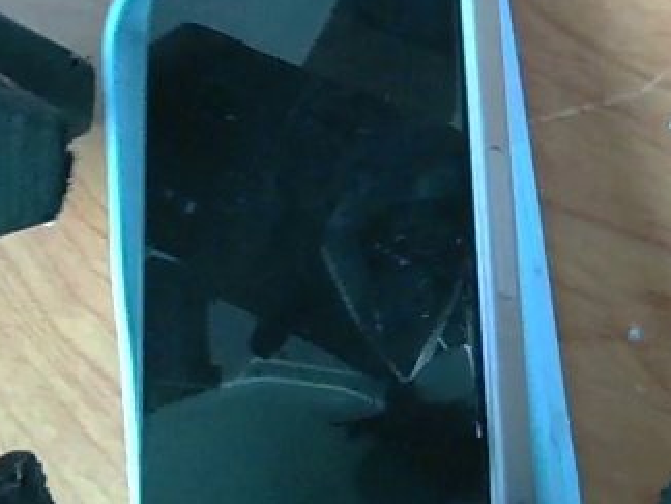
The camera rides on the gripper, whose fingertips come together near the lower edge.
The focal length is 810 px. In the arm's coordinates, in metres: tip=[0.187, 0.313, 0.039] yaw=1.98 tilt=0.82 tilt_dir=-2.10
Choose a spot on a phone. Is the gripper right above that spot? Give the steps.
Phone: at (348, 438)
Spot straight below the gripper: (385, 486)
Error right in the image ≈ -0.005 m
Error up in the image ≈ 0.006 m
Image right, in the arm's axes = (cos(yaw), sin(yaw)) = (cos(1.98), sin(1.98)) = (-0.398, 0.917)
Image up, in the arm's axes = (-sin(yaw), cos(yaw)) = (-0.917, -0.398)
Move = error right * image right + error up * image up = -0.005 * (-0.398, 0.917) + 0.006 * (-0.917, -0.398) = (-0.004, -0.007) m
New position = tip + move = (0.187, 0.313) + (-0.004, -0.007) = (0.183, 0.306) m
Distance to move = sqrt((-0.004)^2 + (-0.007)^2) = 0.008 m
Lined up (within 0.02 m)? 0.008 < 0.02, so yes
